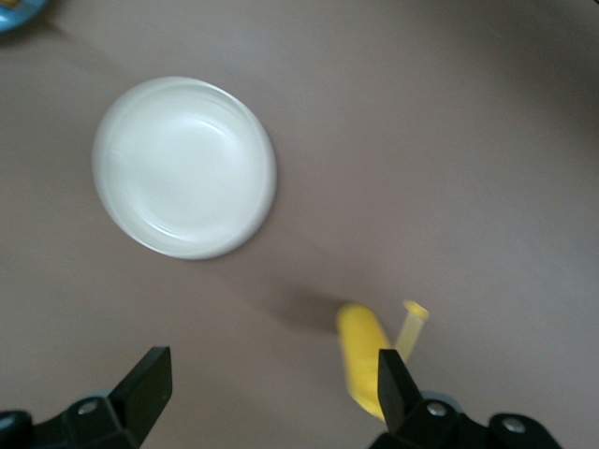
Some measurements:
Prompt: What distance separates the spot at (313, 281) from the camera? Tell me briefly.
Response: Roughly 44.7 cm from the viewpoint.

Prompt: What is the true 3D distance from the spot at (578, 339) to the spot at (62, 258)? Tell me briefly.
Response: roughly 65.5 cm

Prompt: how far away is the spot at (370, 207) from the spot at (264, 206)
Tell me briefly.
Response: 12.5 cm or so.

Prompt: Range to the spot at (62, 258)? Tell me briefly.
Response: Depth: 45.7 cm.

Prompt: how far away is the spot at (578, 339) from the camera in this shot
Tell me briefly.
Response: 44.3 cm, roughly.

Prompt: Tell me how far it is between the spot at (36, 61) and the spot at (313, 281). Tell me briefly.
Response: roughly 41.9 cm

